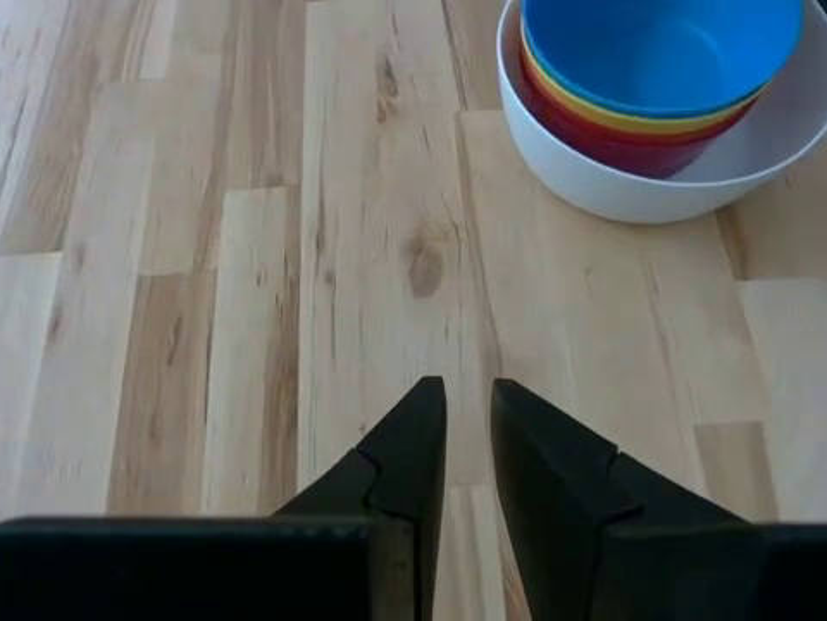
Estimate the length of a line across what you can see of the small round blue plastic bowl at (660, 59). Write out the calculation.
True size ≈ 10.6 cm
Opposite edges: (536, 59), (786, 59)
Size in pixels = 786 - 536 = 250 px
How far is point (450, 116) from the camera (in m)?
0.330
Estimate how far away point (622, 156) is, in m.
0.257
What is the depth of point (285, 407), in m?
0.267
